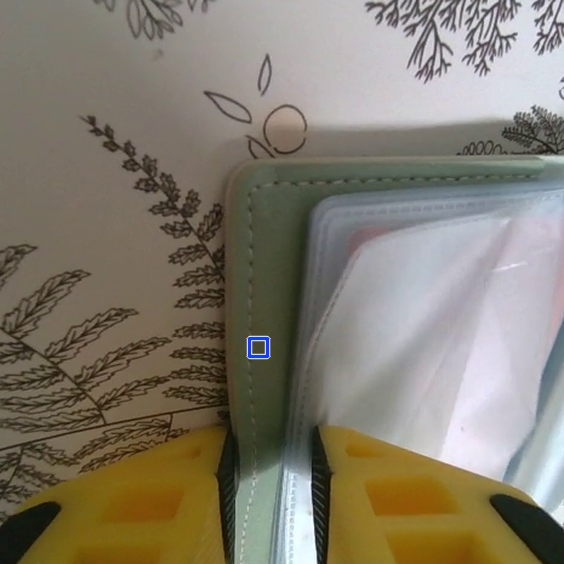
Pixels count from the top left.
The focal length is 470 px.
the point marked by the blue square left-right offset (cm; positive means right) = -0.3
